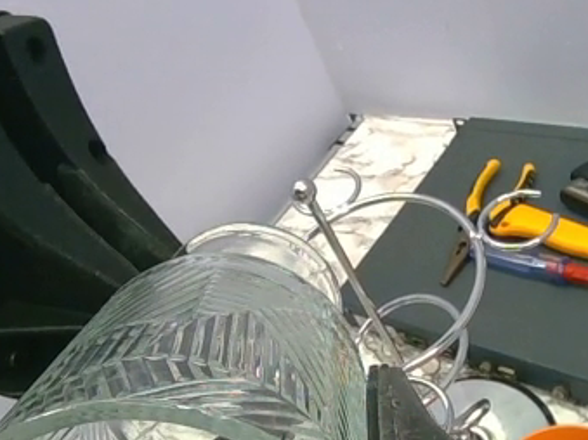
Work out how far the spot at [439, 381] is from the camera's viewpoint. 595 millimetres
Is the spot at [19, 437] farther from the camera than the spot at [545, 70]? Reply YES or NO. NO
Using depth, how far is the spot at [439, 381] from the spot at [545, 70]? 372 millimetres
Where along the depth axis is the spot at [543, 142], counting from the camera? 703 millimetres
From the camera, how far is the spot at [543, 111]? 777 millimetres
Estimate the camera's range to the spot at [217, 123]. 863 millimetres
